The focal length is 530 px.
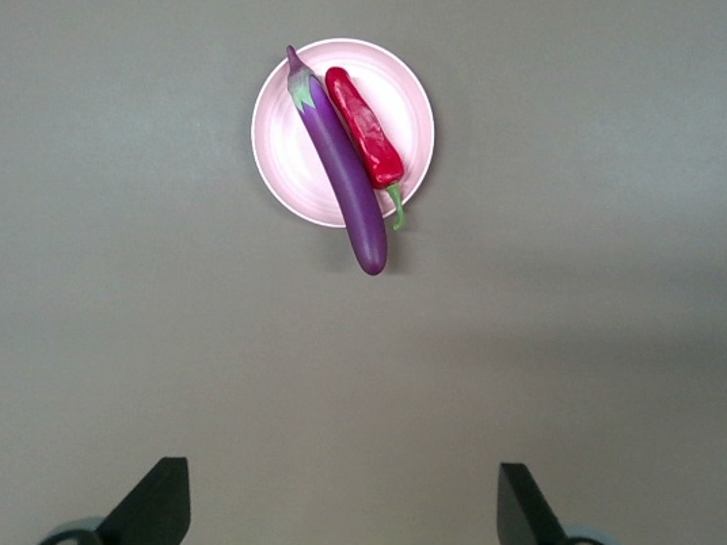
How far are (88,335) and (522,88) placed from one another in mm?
591

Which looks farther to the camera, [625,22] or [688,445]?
[688,445]

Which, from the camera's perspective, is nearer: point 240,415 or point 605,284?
point 605,284

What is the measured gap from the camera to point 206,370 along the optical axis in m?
0.651

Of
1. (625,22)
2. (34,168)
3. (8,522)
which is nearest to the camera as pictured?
(625,22)

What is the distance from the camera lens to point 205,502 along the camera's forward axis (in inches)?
26.73

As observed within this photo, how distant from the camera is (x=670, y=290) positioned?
607 mm

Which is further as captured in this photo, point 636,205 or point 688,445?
point 688,445

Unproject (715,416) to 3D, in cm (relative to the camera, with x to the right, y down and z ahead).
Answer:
(43.6, 17.9, 62.7)

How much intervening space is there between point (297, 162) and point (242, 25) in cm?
15.9

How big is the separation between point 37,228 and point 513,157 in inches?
22.21

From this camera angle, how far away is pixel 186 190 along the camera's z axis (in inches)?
24.37

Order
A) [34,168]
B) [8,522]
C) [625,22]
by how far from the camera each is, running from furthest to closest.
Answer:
[8,522] → [34,168] → [625,22]

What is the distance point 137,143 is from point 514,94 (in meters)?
0.430

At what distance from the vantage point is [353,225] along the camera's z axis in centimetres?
55.2

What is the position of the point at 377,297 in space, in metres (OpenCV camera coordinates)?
(0.017, 0.030, 0.626)

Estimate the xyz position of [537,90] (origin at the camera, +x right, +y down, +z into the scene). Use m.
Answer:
(0.193, -0.202, 0.583)

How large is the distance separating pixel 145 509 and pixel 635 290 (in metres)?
0.614

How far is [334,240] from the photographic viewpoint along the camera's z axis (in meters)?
0.619

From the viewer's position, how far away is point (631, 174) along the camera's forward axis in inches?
23.27

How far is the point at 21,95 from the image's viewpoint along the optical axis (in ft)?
2.005

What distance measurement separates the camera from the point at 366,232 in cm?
54.6

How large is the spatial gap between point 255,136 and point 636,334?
0.498 meters
